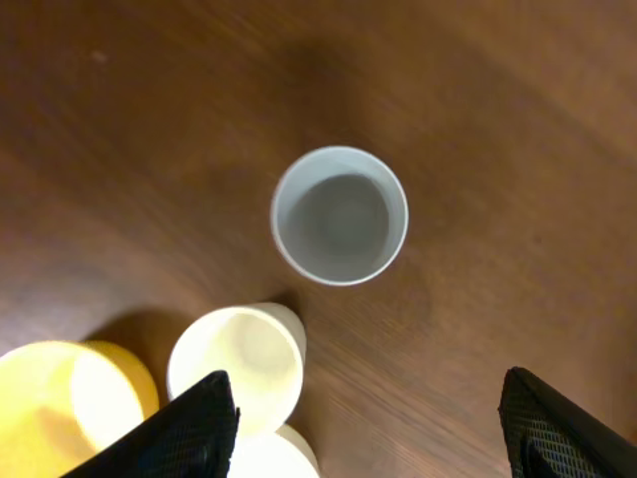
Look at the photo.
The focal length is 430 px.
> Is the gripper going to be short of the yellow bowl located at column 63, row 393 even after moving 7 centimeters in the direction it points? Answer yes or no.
Yes
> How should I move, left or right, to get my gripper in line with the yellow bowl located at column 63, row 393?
left
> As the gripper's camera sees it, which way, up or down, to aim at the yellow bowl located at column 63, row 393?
down
